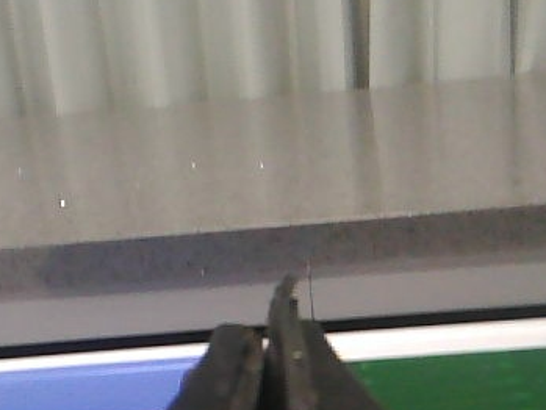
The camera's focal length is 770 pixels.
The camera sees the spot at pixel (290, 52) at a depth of 1.19 m.
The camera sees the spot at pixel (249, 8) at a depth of 1.13 m.
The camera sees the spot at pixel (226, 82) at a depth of 1.19 m.
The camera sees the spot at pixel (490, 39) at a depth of 1.16 m.
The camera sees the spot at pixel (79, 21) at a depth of 1.15 m.
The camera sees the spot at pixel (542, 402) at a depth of 0.38 m.
